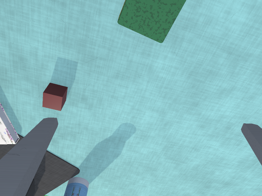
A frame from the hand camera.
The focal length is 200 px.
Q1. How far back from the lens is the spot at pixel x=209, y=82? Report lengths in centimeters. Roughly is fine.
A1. 33 cm from the camera.

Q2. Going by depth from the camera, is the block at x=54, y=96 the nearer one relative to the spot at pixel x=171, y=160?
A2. yes

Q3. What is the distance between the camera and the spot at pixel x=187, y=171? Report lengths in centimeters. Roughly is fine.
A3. The depth is 47 cm.

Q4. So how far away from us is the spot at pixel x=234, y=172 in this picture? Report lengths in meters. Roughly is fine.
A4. Maybe 0.47 m.

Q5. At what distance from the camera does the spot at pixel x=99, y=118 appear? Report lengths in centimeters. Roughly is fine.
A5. Roughly 38 cm.

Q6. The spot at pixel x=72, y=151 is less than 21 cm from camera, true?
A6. no

